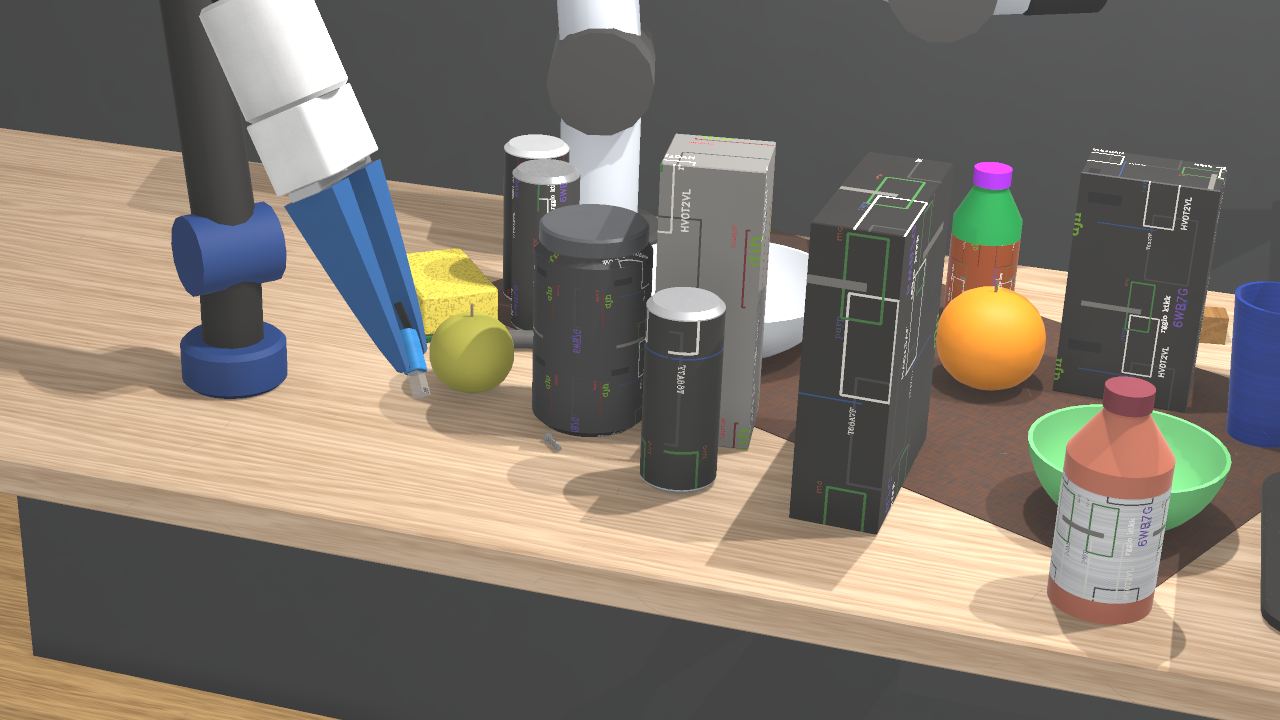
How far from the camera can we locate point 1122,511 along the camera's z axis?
1.197 m

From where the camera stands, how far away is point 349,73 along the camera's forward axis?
7.320 ft

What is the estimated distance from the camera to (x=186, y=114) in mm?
1427

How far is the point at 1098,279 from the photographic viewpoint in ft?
4.905

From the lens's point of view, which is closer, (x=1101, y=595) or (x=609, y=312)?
(x=1101, y=595)

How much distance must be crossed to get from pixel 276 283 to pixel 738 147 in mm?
484

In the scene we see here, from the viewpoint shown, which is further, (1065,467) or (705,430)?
(705,430)

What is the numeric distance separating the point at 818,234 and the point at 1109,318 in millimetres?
350

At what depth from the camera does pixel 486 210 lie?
73.65 inches

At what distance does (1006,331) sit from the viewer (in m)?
1.492

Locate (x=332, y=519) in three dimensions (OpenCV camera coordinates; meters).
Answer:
(-0.202, 0.105, 1.319)

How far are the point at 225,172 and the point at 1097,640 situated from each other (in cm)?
68.6

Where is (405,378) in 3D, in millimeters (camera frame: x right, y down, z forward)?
(-178, 14, 1522)

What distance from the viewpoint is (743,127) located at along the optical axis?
2.122 meters

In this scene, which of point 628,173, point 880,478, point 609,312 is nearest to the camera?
point 880,478

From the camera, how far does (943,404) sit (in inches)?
59.50

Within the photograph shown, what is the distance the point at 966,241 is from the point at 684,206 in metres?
0.329
